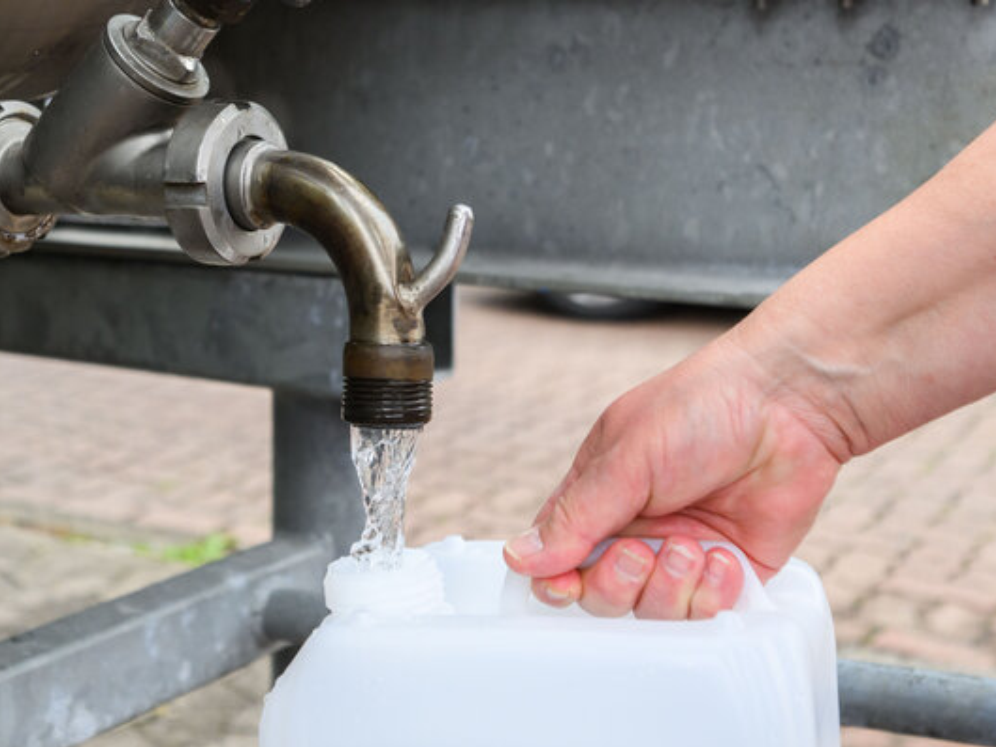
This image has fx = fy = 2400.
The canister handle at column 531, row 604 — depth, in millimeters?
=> ~983 mm.
